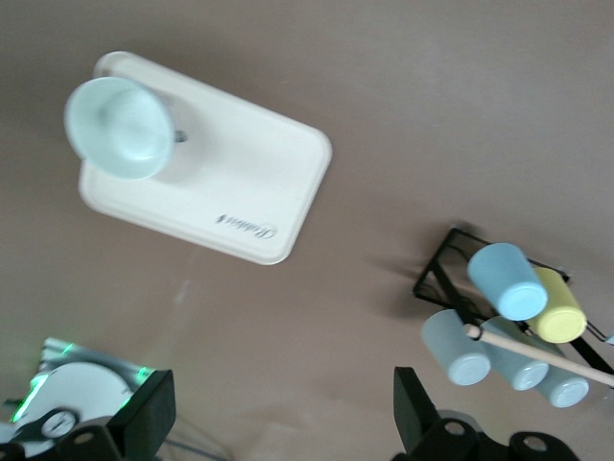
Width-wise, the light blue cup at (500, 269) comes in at 6.6 cm.
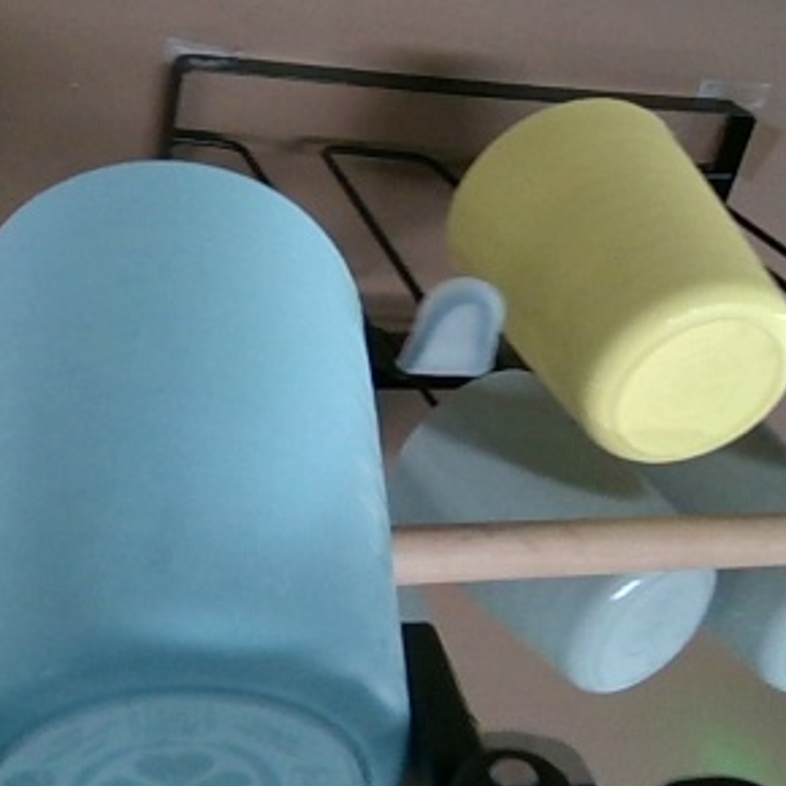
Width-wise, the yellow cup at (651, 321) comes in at 6.2 cm.
